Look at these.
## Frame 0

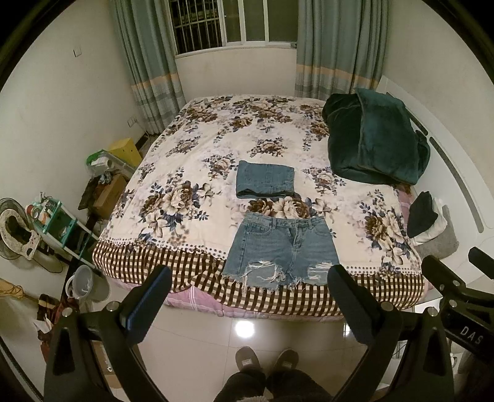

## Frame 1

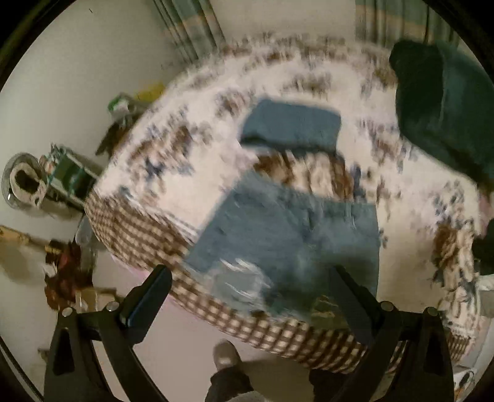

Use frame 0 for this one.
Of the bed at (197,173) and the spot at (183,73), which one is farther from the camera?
The spot at (183,73).
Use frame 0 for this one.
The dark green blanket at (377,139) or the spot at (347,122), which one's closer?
The dark green blanket at (377,139).
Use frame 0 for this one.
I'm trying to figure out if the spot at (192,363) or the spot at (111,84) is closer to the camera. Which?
The spot at (192,363).
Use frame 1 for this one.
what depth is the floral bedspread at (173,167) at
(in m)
Approximately 0.64 m.
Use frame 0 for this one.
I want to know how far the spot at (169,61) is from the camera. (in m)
Approximately 1.51 m.
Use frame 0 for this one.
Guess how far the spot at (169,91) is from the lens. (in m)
Approximately 1.81 m.
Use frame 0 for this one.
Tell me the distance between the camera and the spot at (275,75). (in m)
Approximately 1.64 m.
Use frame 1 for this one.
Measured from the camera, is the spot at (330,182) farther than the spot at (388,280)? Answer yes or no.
Yes.
